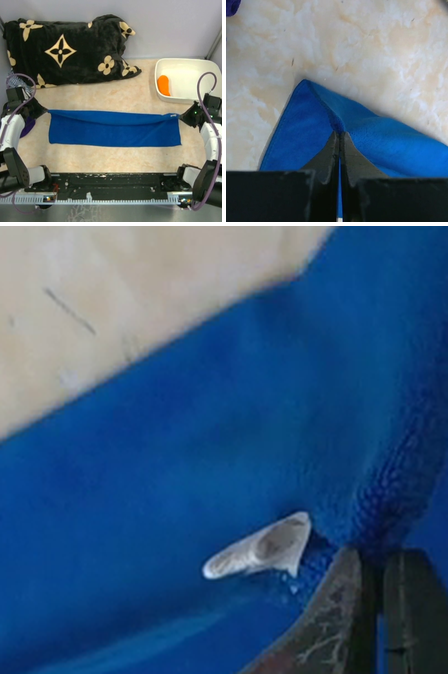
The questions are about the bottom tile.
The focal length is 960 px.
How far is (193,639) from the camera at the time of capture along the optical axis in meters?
0.31

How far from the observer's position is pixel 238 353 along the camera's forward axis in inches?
10.78

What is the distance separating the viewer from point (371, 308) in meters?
0.23

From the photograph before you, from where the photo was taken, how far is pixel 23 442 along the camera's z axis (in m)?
0.35

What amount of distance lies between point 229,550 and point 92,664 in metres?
0.08

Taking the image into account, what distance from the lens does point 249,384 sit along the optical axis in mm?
274

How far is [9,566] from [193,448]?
0.338 feet

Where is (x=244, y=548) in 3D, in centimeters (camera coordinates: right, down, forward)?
(0.7, 2.9, 28.7)

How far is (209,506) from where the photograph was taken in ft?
0.96

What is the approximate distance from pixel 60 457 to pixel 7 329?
48 millimetres

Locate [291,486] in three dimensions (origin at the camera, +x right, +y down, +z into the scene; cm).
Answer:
(2.0, 1.0, 26.9)

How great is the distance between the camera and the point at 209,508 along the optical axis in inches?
11.56

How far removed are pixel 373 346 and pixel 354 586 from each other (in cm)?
12.5

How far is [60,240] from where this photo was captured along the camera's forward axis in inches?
12.26

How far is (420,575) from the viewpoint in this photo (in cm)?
12.4

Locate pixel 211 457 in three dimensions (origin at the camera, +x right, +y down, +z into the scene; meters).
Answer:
(-0.002, 0.002, 0.289)
